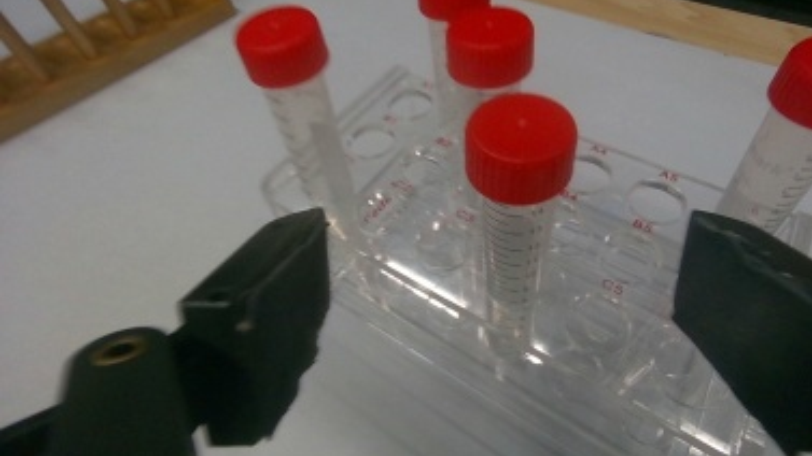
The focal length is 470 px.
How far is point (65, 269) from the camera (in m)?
0.23
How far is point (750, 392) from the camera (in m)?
0.07
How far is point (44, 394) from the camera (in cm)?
18.8
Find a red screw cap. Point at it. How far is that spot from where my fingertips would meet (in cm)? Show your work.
Where the fingertips would meet: at (492, 237), depth ~ 11.2 cm
Red screw cap: at (281, 44), depth ~ 10.8 cm
Forward = object depth - fingertip depth = 10.8 - 11.2 = -0.4 cm
Right of the fingertips ~ -4.9 cm
Down from the fingertips ~ -4.5 cm
Distance = sqrt(forward**2 + right**2 + down**2) = sqrt((-0.4)**2 + (-4.9)**2 + (-4.5)**2) = 6.7 cm
